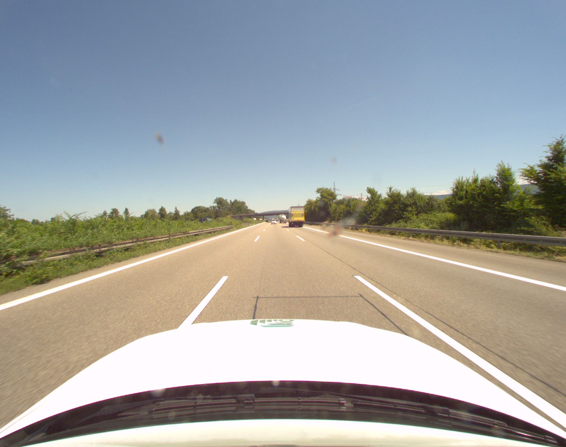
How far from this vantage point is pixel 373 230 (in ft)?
93.9

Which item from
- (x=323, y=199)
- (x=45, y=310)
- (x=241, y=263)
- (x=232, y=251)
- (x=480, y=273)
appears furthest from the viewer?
(x=323, y=199)

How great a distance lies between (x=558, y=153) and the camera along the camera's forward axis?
13.7 m

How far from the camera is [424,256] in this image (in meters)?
10.7

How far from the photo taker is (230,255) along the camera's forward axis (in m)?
11.5

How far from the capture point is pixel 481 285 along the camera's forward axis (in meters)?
6.18

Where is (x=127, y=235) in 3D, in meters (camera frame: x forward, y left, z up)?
(11.72, 7.01, -0.55)

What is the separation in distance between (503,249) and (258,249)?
1079 cm

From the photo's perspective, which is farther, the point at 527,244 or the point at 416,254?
the point at 527,244

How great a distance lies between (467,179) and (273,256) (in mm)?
16646

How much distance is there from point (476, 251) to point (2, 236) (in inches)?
658

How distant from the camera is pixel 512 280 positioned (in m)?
6.65

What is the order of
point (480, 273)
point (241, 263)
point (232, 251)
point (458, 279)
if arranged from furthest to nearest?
point (232, 251) → point (241, 263) → point (480, 273) → point (458, 279)

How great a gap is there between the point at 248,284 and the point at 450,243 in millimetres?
13388

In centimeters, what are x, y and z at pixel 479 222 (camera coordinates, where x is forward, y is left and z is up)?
(1801, -1250, 8)

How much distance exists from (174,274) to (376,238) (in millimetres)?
16231

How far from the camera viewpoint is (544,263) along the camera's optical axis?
8879 mm

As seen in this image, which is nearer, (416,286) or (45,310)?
(45,310)

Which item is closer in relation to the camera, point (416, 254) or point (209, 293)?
point (209, 293)

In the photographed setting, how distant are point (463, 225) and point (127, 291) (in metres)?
19.5

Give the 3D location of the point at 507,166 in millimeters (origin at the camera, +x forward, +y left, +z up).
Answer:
(17160, -13629, 3460)

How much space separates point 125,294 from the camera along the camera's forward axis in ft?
18.0

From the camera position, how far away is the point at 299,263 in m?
9.23
